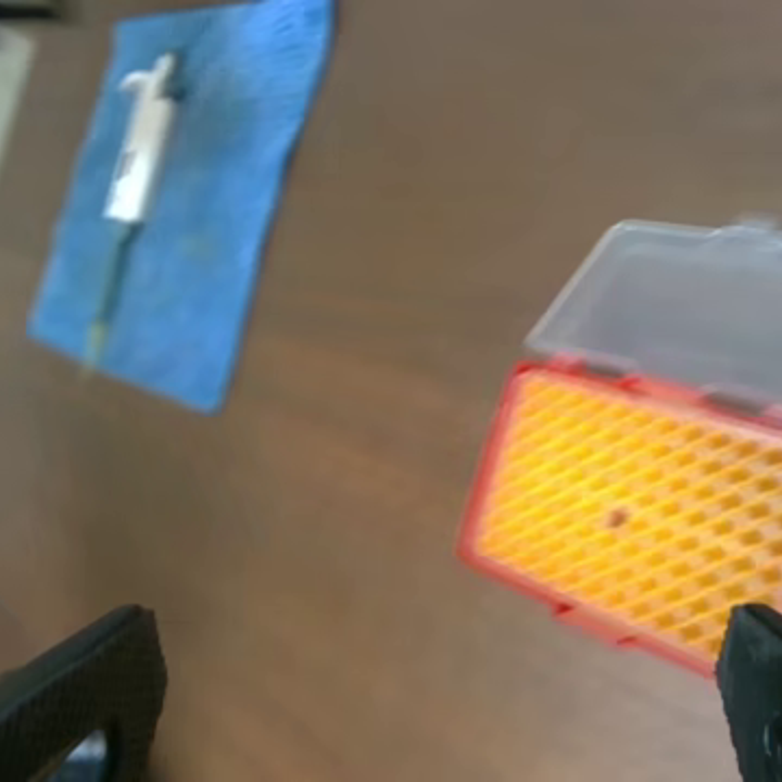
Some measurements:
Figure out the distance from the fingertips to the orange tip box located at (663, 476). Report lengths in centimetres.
17.2 cm

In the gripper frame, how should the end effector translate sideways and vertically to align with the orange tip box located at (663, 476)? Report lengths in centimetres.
right: 7.7 cm, down: 7.0 cm

